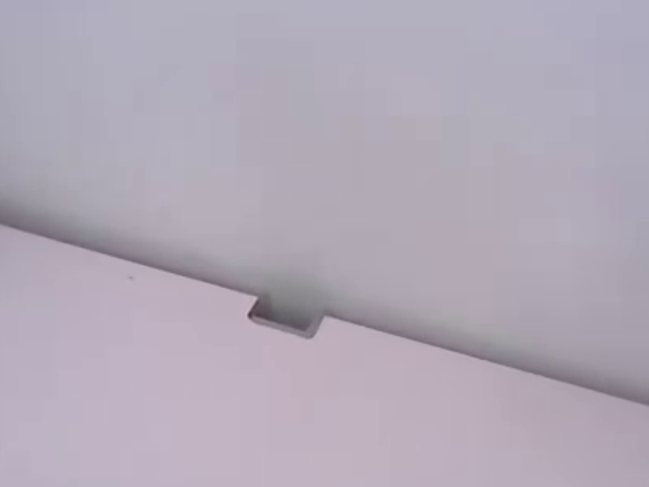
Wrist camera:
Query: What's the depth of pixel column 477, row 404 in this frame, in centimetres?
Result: 50.4 centimetres
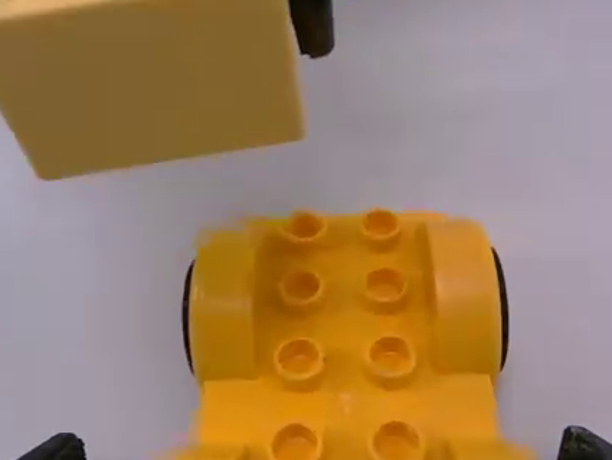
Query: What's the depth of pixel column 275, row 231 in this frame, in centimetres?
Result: 12.1 centimetres
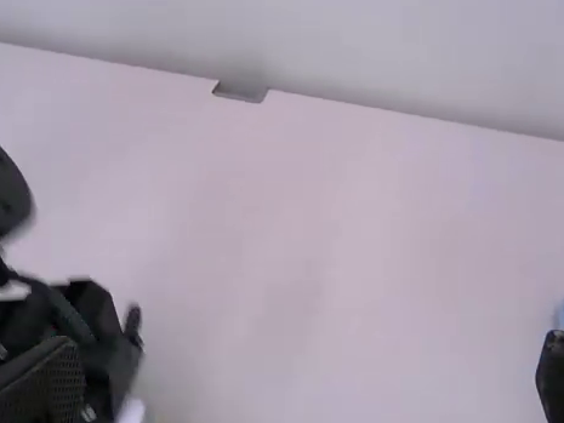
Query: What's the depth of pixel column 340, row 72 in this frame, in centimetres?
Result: 55.8 centimetres
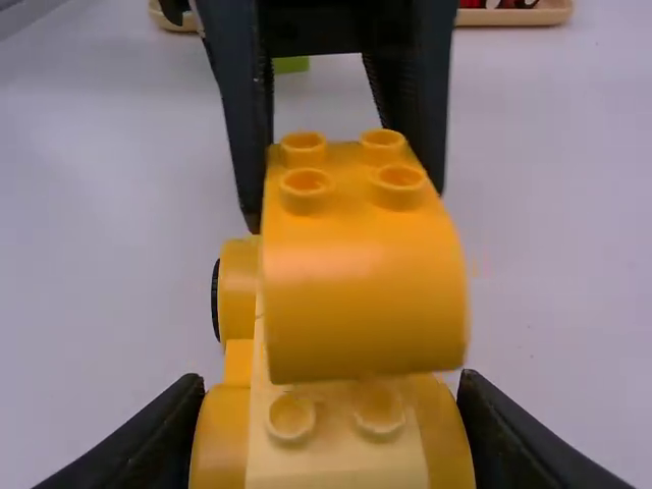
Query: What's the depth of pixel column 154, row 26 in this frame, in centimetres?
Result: 33.0 centimetres
